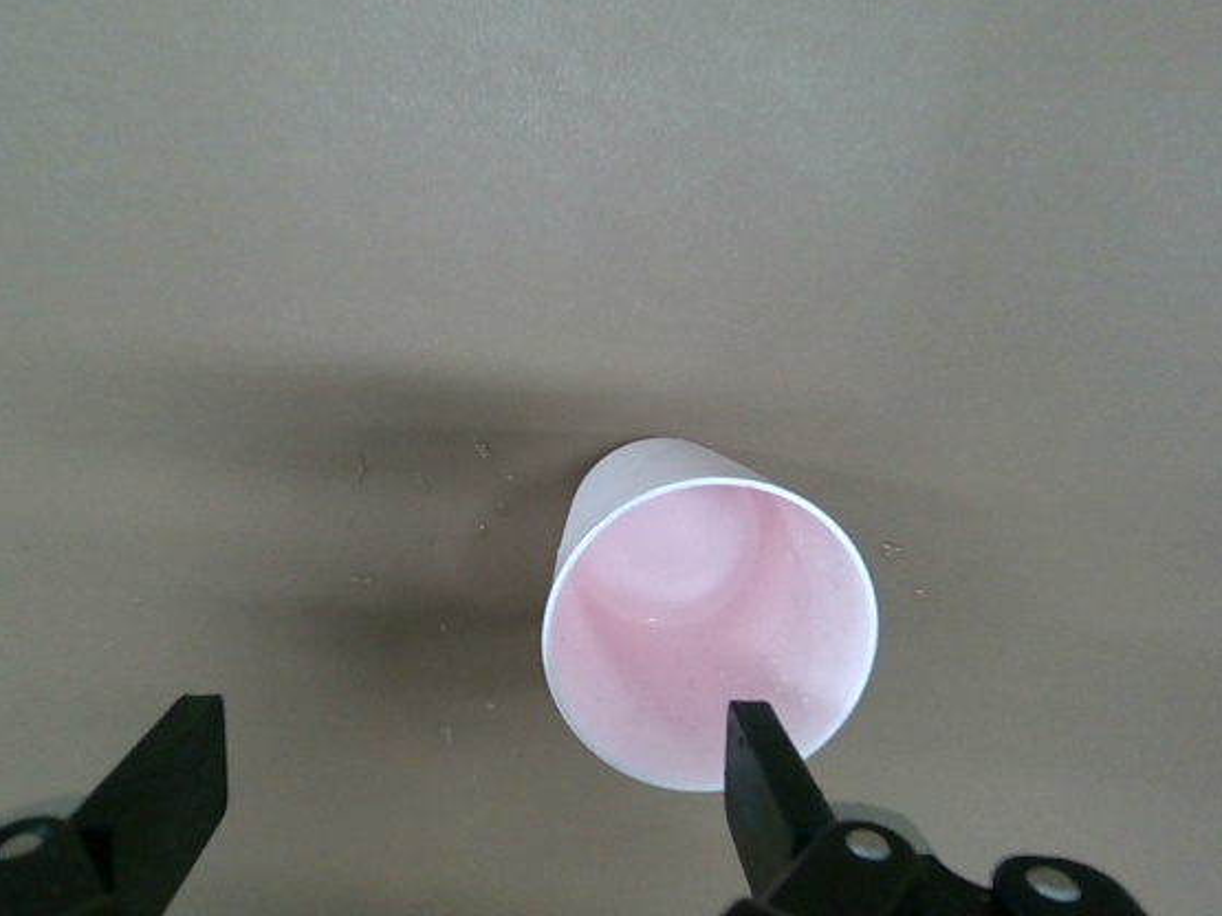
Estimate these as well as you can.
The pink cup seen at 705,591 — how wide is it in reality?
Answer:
I'd estimate 0.076 m.
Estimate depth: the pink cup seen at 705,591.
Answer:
About 0.273 m.
